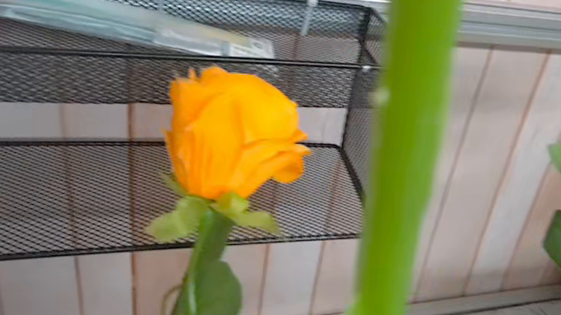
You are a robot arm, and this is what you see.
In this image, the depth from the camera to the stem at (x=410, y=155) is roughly 5.7 centimeters.
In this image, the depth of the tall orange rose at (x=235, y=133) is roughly 22.1 centimeters.
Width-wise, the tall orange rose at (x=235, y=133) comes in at 5.9 centimeters.
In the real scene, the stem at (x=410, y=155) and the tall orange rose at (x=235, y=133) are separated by 17.4 centimeters, point to point.
